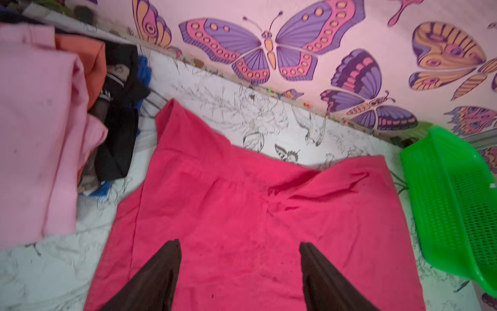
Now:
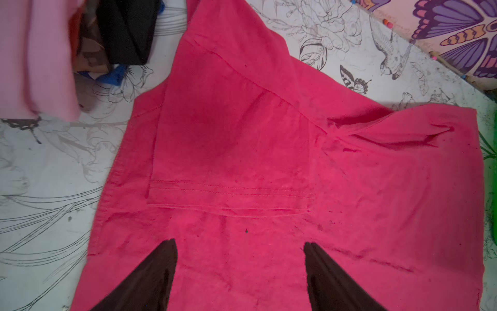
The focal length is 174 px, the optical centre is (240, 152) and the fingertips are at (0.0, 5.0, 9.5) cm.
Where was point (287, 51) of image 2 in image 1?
[231, 145]
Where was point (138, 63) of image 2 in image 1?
[121, 177]
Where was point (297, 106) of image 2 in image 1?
[242, 185]
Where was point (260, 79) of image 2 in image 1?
[213, 170]
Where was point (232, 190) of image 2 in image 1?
[198, 263]
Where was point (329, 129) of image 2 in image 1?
[270, 197]
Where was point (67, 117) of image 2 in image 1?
[66, 234]
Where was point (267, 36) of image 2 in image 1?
[215, 138]
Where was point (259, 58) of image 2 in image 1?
[211, 155]
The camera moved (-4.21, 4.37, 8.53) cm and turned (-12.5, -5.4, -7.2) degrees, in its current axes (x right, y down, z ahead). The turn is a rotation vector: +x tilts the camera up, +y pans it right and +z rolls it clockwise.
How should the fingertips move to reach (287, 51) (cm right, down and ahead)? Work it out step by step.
Match in image 1: (231, 145)
Lens distortion: small, but non-square pixels can throw off triangulation
Depth by eye ≈ 23.2 cm
Right of the camera ≈ 6.3 cm
Down from the camera ≈ -12.6 cm
Offset = (right, down, depth) - fingertips = (6.3, -12.6, 23.2) - (0.0, 5.0, 9.5) = (6.3, -17.6, 13.7) cm
Would closing now pinch that exact spot? no
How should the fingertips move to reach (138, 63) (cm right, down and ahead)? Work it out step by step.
Match in image 1: (121, 177)
Lens distortion: small, but non-square pixels can throw off triangulation
Depth by eye ≈ 17.4 cm
Right of the camera ≈ -10.2 cm
Down from the camera ≈ -8.3 cm
Offset = (right, down, depth) - fingertips = (-10.2, -8.3, 17.4) - (0.0, 5.0, 9.5) = (-10.2, -13.3, 7.9) cm
Would closing now pinch that exact spot? no
